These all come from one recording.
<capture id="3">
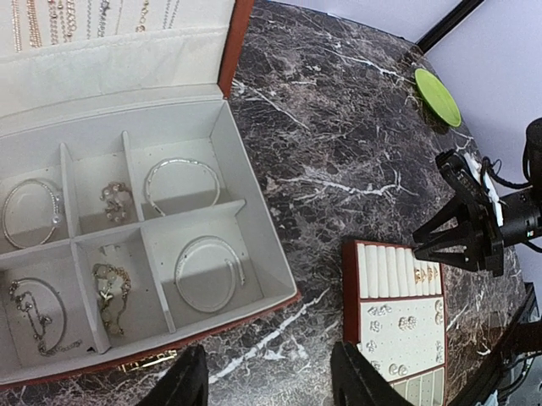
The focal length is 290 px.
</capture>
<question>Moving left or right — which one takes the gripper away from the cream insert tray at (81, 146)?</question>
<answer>Right</answer>
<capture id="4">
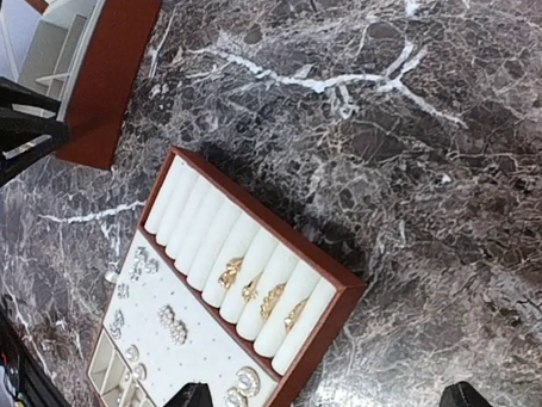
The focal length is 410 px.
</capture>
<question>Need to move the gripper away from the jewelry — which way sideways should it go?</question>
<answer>Right</answer>
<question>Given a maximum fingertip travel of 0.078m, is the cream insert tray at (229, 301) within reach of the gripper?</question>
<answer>No</answer>
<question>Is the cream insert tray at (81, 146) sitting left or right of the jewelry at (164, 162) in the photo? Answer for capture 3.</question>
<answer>Left</answer>
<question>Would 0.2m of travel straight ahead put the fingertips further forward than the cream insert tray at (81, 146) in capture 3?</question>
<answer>Yes</answer>
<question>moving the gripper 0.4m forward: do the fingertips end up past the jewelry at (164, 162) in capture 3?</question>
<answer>Yes</answer>
